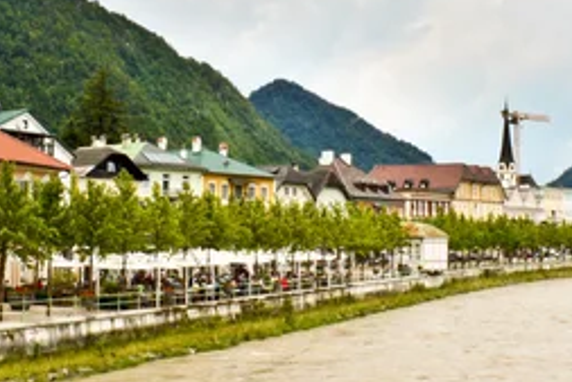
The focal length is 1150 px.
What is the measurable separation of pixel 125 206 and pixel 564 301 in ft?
137

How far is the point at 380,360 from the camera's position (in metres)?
42.9

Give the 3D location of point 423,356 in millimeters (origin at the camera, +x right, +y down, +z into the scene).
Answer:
(5296, 6287, 44602)

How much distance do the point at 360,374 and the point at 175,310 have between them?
37.5ft

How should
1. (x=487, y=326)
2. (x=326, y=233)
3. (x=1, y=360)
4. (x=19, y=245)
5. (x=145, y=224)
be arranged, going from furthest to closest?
1. (x=326, y=233)
2. (x=487, y=326)
3. (x=145, y=224)
4. (x=19, y=245)
5. (x=1, y=360)

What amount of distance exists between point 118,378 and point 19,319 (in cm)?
450

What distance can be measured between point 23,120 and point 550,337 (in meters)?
34.8

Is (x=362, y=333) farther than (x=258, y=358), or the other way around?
(x=362, y=333)

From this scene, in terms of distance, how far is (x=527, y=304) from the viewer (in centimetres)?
7716

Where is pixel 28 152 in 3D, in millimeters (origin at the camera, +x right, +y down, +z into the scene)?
(-12816, -1952, 58075)

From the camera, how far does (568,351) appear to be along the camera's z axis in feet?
152

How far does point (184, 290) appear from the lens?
171 ft

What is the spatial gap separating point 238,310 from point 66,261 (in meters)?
9.46

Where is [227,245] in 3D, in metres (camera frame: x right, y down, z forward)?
(-2.88, 2.65, 57.59)

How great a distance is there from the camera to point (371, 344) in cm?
4934

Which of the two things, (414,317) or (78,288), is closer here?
(78,288)

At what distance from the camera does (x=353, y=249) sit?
260 ft

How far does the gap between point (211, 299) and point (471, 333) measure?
40.7 feet

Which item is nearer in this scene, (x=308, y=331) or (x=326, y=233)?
(x=308, y=331)

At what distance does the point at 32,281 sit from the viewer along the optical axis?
174 feet

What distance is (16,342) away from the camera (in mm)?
36460

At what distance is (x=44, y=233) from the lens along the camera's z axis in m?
42.4

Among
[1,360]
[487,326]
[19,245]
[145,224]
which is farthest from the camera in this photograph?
[487,326]
